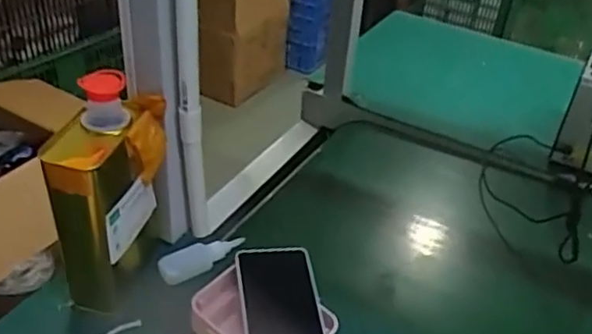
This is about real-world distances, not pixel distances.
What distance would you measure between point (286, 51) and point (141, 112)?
1822mm

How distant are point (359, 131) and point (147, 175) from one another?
466 millimetres

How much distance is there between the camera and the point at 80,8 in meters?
1.74

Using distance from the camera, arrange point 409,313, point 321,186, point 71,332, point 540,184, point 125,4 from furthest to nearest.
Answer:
point 321,186
point 540,184
point 409,313
point 71,332
point 125,4

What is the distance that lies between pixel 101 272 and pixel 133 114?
0.16 meters

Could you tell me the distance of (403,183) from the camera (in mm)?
946

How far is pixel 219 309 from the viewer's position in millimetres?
641

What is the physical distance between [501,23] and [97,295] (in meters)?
2.45

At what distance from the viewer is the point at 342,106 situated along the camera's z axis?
107.1 centimetres

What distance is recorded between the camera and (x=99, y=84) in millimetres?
608

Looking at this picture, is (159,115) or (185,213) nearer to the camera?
(159,115)

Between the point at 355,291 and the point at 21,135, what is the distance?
1.12 m

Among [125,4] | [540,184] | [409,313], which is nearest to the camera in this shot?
[125,4]

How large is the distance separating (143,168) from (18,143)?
106.5 centimetres

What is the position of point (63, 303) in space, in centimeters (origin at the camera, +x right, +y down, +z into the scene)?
(-24.8, 14.5, 65.5)

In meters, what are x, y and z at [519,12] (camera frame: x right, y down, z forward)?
(0.945, -0.653, 2.647)

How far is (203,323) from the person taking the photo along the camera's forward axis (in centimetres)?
60.4

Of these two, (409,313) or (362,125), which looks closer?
(409,313)

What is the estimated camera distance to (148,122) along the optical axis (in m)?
0.62

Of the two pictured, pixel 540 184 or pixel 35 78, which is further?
pixel 35 78

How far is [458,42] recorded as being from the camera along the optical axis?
1227 mm

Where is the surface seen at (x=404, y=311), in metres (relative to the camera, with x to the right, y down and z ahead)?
(0.126, 0.168, 0.720)

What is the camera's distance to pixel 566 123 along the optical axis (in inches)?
35.18
